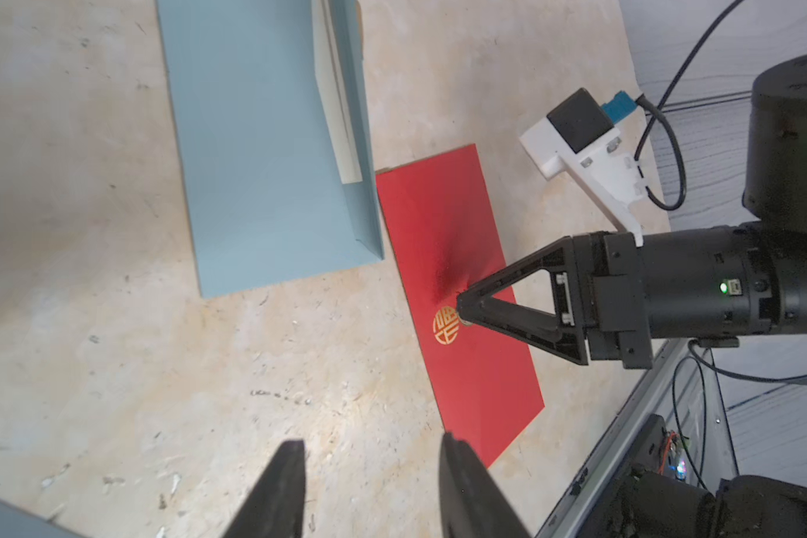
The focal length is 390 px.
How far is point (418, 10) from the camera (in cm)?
29.4
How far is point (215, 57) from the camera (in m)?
0.203
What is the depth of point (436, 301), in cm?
27.9
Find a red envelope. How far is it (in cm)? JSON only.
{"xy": [433, 197], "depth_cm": 28.7}
